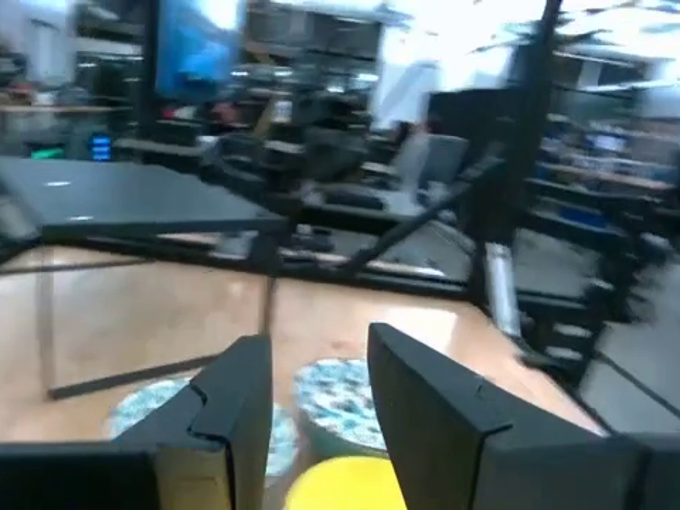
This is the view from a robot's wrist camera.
The gripper tips — how far from the yellow bowl at <347, 480>?
Answer:
The fingertips are 22 centimeters from the yellow bowl at <347, 480>.
The gripper tips — how far from the patterned bowl at <340, 397>?
Answer:
The fingertips are 27 centimeters from the patterned bowl at <340, 397>.
